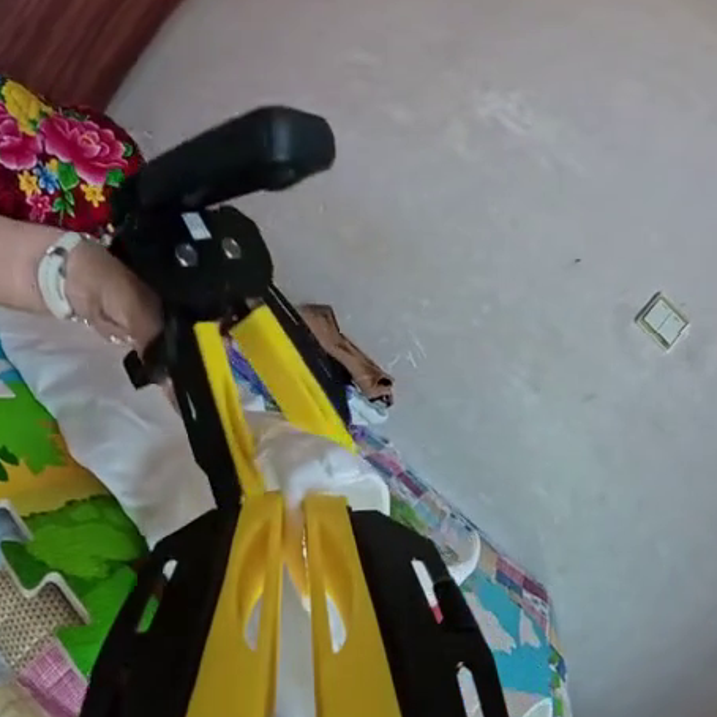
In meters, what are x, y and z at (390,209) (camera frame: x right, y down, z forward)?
(0.114, -0.510, 1.534)

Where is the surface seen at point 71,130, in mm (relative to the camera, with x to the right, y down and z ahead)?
(-890, -837, 1262)

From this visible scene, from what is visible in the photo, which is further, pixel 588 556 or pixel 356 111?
pixel 356 111

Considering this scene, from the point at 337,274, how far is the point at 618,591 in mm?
1486

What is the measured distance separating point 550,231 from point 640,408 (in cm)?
62.1

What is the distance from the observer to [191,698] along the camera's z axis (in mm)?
51

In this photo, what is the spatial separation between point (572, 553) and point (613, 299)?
0.847 m

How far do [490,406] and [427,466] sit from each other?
0.292 m

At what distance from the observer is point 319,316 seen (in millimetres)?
1433

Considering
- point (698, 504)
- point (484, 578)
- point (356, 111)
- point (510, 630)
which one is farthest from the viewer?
point (356, 111)

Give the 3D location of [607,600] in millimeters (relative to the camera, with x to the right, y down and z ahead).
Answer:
(932, 783, 1317)

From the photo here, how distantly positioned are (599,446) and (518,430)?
27.6 centimetres

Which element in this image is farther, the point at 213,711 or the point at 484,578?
the point at 484,578

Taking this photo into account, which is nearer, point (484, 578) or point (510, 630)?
point (510, 630)

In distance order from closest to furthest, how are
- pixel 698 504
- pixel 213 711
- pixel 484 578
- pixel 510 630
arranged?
pixel 213 711, pixel 510 630, pixel 484 578, pixel 698 504

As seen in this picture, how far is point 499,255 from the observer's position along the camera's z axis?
1446 millimetres

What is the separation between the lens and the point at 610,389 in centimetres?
134.9

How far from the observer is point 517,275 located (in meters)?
1.432

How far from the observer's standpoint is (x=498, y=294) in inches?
56.86

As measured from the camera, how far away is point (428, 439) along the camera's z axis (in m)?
1.486

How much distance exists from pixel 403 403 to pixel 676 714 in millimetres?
1760

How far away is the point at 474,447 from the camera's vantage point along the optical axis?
4.755 feet

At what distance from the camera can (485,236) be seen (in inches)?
57.43
